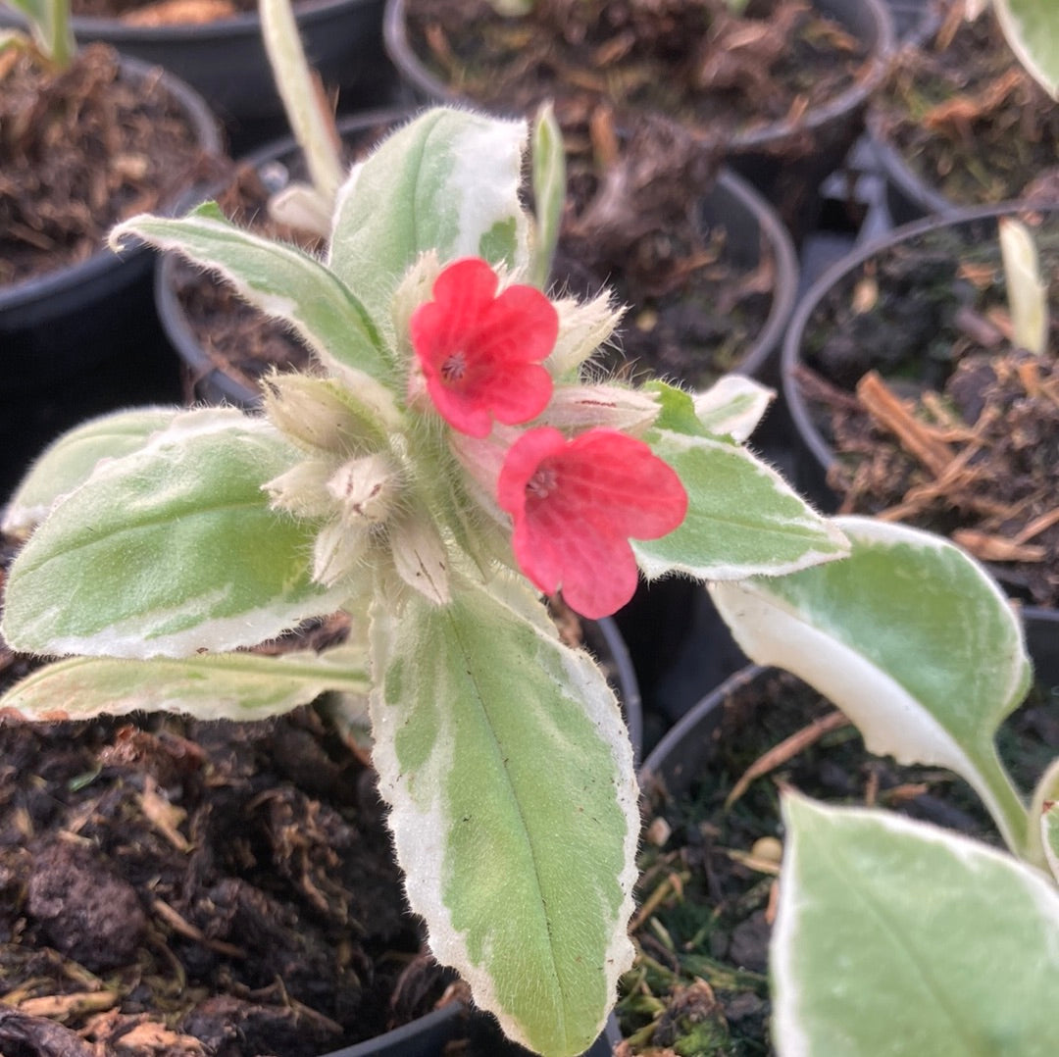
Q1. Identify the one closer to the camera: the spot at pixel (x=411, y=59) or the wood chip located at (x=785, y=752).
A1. the wood chip located at (x=785, y=752)

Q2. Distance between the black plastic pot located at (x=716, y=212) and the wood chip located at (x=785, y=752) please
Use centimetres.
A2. 10.8 cm

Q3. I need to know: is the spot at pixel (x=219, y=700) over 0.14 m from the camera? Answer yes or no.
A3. yes

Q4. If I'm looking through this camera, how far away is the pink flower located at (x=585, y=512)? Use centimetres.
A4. 15.0 cm

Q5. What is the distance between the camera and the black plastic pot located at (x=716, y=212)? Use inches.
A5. 10.7 in

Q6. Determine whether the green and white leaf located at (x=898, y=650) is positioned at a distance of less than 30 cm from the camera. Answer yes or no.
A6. yes

